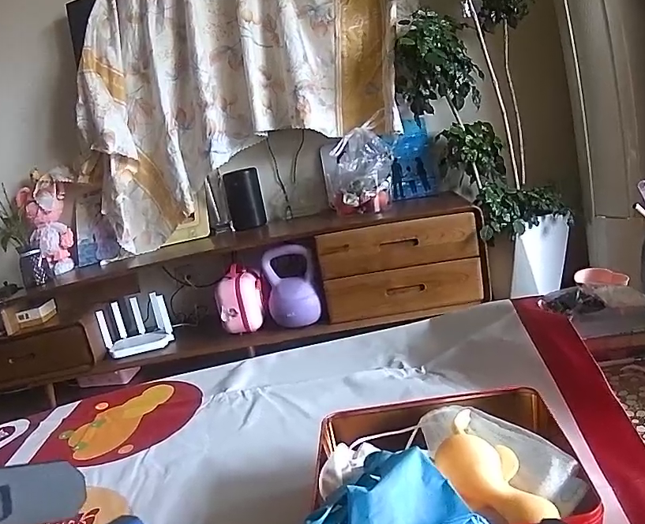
Along the viewing direction, how far away is the point at (556,498)?
Approximately 32 cm
Judging by depth only, is the point at (68,211) nearer to the viewer than the point at (306,506)? Reply YES or NO.
NO
Straight-line distance, the point at (306,506) to the point at (353,460)?
Approximately 9 cm
how far away is the point at (52,256) from the camera in this shot
Approximately 211 cm
In this picture, how far from the camera is the point at (463,231)?
Approximately 179 cm
